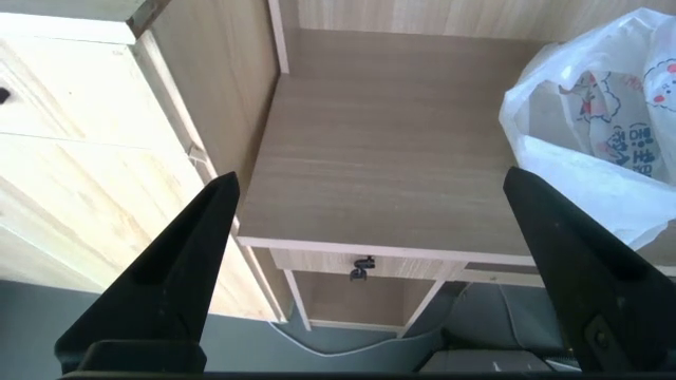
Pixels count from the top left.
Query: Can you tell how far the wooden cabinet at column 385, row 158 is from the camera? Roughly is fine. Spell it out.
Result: fifty-three centimetres
